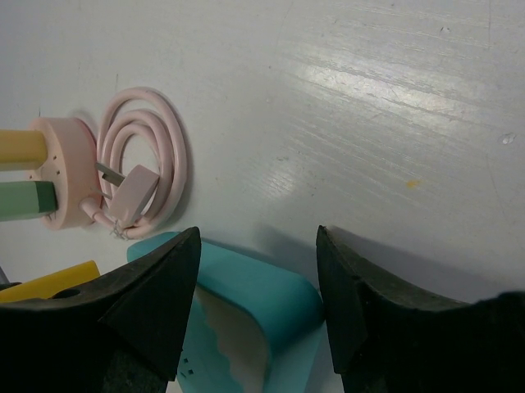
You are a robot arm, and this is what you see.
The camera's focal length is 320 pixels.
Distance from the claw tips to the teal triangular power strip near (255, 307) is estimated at 0.038 metres.
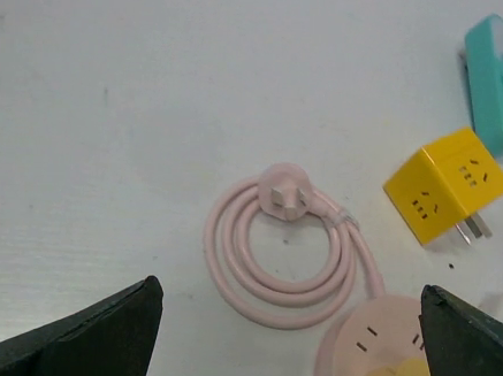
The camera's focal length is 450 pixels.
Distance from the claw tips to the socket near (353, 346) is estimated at 0.136 metres.
